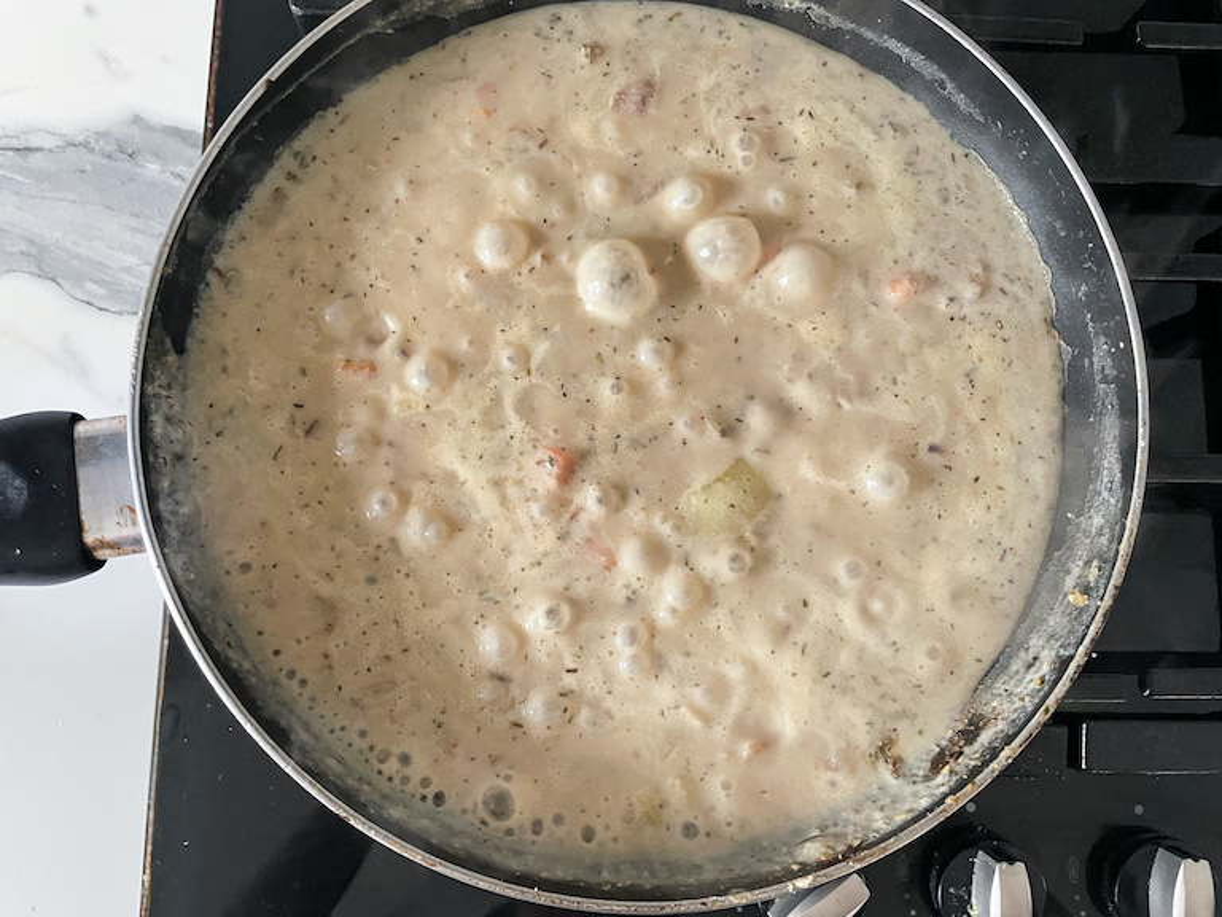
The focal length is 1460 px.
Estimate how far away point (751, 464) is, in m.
0.407
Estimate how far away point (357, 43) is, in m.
0.401
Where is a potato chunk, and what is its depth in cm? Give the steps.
Location: (726, 502)
Edges: (686, 521), (764, 483)
Apparent span = sqrt((764 - 686)^2 + (521 - 483)^2) = 87 px
Actual span ≈ 2.4 cm
Depth = focal length * actual span / apparent span = 1460 * 2.4 / 87 = 40.3 cm
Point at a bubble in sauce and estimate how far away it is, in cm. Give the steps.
Location: (614, 282)
Edges: (599, 242), (630, 320)
Apparent span = sqrt((630 - 599)^2 + (320 - 242)^2) = 84 px
Actual span ≈ 2.3 cm
Depth = focal length * actual span / apparent span = 1460 * 2.3 / 84 = 40.0 cm
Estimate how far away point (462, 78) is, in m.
0.412
